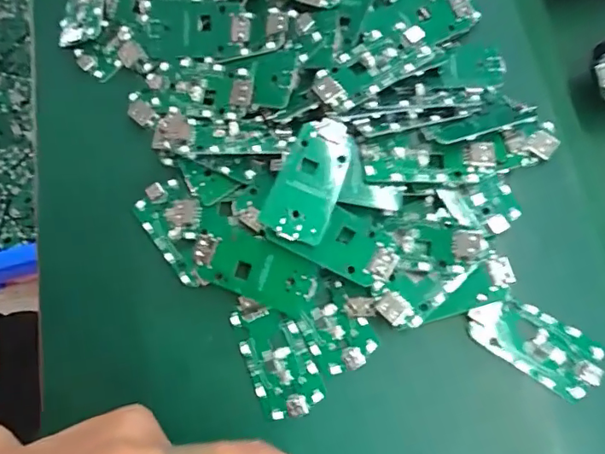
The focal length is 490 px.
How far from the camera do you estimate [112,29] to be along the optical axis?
29.6 cm

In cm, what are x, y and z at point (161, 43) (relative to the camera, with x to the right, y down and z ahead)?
(-8.1, -10.6, 28.1)

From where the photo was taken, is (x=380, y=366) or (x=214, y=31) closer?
(x=380, y=366)

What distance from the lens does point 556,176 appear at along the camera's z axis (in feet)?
0.889

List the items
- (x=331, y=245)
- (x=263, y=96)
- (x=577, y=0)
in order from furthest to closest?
(x=577, y=0)
(x=263, y=96)
(x=331, y=245)

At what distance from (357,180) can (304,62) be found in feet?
0.241

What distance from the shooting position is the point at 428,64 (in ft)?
0.843

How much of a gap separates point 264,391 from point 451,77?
7.60 inches

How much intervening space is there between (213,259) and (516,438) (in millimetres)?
177

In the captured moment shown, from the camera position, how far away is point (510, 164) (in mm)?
253

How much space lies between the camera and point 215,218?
259mm

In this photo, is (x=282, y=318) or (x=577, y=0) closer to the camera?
(x=282, y=318)

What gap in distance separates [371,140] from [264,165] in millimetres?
57

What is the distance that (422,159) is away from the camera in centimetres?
24.8

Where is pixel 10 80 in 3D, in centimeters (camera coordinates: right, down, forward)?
(-40.4, -20.3, 67.3)

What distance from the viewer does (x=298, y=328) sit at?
0.247 meters

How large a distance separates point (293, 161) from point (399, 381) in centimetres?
12.3

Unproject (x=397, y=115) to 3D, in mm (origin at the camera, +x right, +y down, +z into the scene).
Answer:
(49, -57, 250)

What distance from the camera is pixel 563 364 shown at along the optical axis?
236 mm

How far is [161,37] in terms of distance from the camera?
281mm

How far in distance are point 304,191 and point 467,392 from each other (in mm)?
131

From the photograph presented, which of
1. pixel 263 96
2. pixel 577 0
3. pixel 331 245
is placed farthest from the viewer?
pixel 577 0

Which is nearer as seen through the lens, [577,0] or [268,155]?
[268,155]
